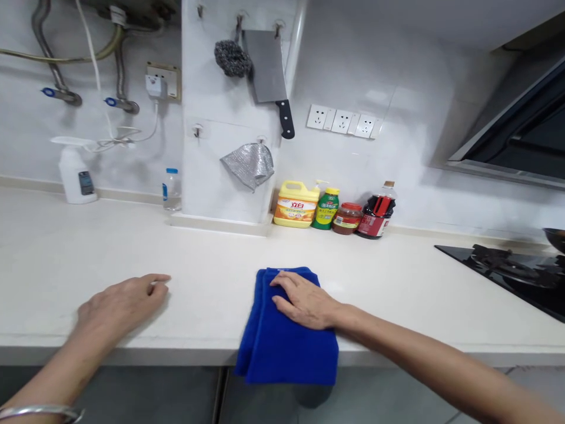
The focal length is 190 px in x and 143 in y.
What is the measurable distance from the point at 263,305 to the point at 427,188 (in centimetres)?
82.1

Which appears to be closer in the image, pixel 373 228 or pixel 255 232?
pixel 255 232

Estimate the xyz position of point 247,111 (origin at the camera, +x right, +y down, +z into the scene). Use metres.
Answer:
(-0.085, -0.329, 0.494)

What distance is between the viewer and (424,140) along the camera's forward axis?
2.135 ft

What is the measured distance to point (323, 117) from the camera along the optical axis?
642 mm

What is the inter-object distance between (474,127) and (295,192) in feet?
2.413

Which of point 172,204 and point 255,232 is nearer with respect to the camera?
point 255,232

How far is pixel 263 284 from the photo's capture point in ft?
1.255

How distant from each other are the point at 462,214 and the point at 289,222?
2.647 feet

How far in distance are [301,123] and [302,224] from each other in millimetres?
472

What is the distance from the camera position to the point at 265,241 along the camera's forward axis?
591mm

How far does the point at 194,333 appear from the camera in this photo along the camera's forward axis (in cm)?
28.4

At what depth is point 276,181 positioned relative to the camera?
2.494ft

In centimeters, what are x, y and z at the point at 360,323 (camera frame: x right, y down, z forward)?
(11.1, 20.9, 25.9)

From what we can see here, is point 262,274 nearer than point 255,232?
Yes

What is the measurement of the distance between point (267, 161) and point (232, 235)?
0.300 m

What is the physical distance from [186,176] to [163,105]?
349 mm

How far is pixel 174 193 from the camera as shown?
2.564ft

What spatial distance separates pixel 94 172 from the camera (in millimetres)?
799

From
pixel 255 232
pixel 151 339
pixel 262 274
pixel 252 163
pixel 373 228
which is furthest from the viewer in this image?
pixel 373 228

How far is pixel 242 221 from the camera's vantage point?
628 millimetres

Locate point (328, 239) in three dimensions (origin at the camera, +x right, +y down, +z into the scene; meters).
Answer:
(0.171, 0.132, 0.692)

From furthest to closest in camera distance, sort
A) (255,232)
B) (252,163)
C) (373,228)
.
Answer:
(373,228), (255,232), (252,163)
